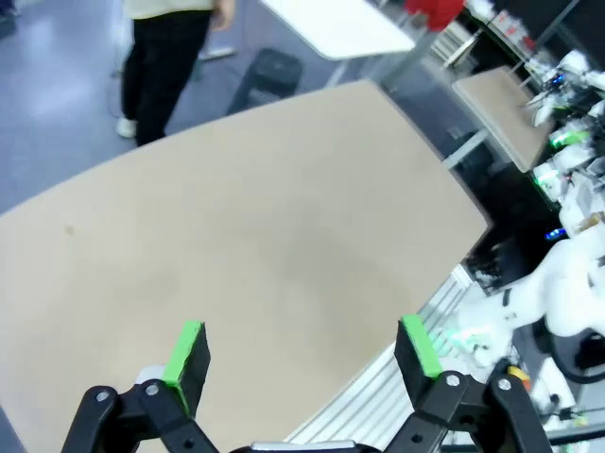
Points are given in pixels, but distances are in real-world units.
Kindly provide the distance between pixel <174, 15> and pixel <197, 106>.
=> Around 1.00 m
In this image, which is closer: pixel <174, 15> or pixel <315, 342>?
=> Pixel <315, 342>
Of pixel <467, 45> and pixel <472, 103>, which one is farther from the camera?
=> Pixel <467, 45>
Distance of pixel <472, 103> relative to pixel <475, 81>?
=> Around 0.31 m
